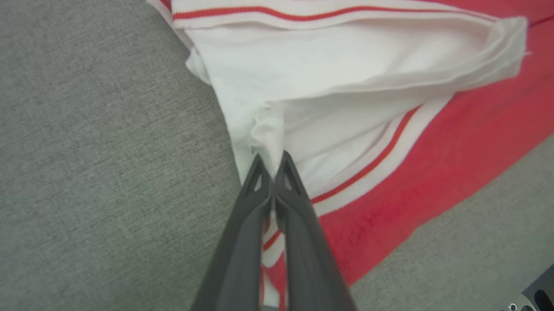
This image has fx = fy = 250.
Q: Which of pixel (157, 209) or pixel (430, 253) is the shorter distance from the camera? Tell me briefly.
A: Pixel (157, 209) is closest.
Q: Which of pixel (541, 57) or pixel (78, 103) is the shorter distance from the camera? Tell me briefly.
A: Pixel (78, 103) is closest.
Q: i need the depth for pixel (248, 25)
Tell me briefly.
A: I'd say 113 mm.
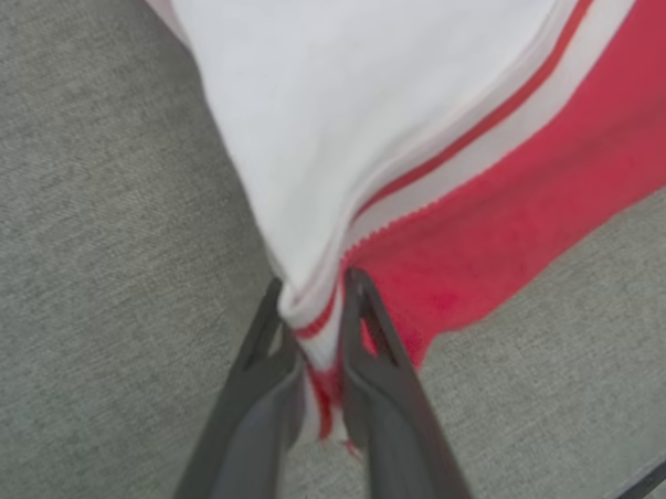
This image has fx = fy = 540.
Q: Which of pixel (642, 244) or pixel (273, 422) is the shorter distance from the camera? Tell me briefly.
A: Pixel (273, 422) is closest.
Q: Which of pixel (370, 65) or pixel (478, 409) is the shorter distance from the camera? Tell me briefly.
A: Pixel (370, 65) is closest.
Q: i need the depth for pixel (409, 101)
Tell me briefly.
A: I'd say 119 mm.
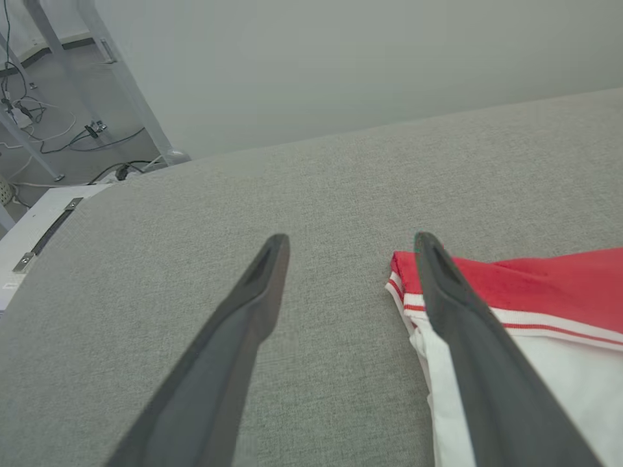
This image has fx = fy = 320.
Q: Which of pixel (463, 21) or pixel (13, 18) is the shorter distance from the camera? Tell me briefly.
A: Pixel (463, 21) is closest.
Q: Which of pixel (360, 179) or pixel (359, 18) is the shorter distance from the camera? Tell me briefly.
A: Pixel (360, 179) is closest.
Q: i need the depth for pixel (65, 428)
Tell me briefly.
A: I'd say 218 mm.
